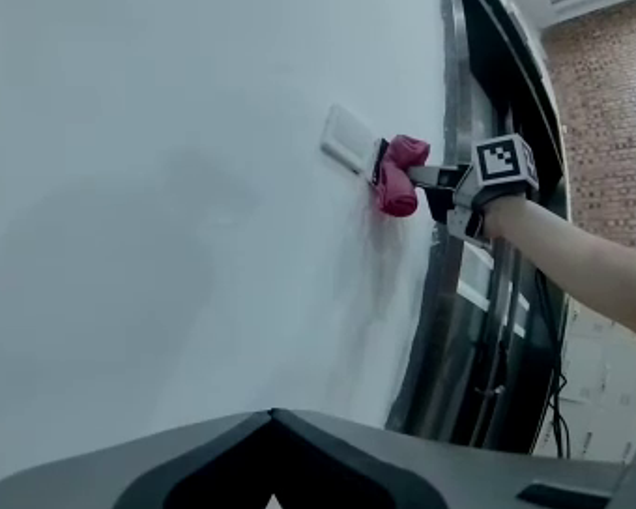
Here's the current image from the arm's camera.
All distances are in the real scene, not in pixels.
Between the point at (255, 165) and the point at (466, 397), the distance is 128.6 centimetres.
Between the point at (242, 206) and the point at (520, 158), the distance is 36.0 centimetres.
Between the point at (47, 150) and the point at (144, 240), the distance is 13.1 centimetres.
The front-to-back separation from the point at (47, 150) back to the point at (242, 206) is 12.9 centimetres.
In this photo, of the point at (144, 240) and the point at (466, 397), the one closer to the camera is the point at (144, 240).
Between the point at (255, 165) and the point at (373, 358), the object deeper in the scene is the point at (373, 358).
